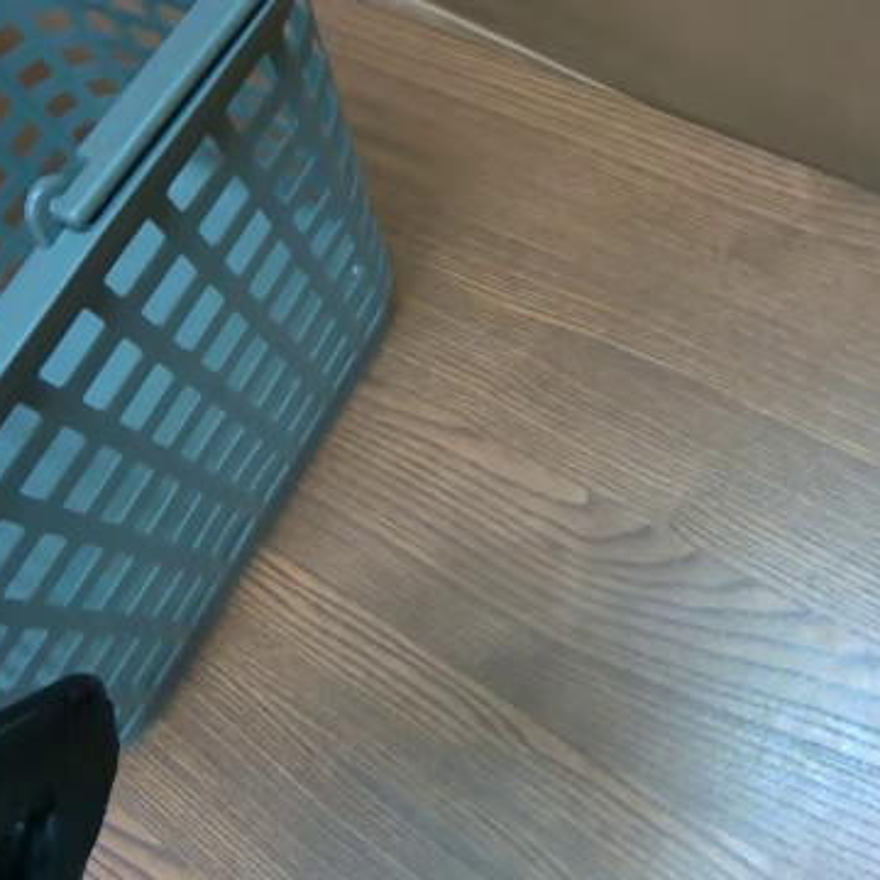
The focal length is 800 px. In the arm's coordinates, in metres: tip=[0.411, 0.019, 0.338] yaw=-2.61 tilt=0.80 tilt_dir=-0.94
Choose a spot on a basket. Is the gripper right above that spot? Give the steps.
Basket: at (59, 260)
Spot straight below the gripper: (581, 724)
Gap right in the image ≈ -0.135 m
Gap up in the image ≈ 0.121 m
Image right, in the arm's axes = (cos(yaw), sin(yaw)) = (cos(-2.61), sin(-2.61)) = (-0.862, -0.507)
Image up, in the arm's axes = (-sin(yaw), cos(yaw)) = (0.507, -0.862)
Move = gap right · image right + gap up · image up = -0.135 · (-0.862, -0.507) + 0.121 · (0.507, -0.862) = (0.178, -0.036) m
New position = tip + move = (0.411, 0.019) + (0.178, -0.036) = (0.589, -0.017) m
Distance to move = √(0.178² + (-0.036)²) = 0.182 m
Lined up (within 0.02 m)? 0.182 ≥ 0.02, so no
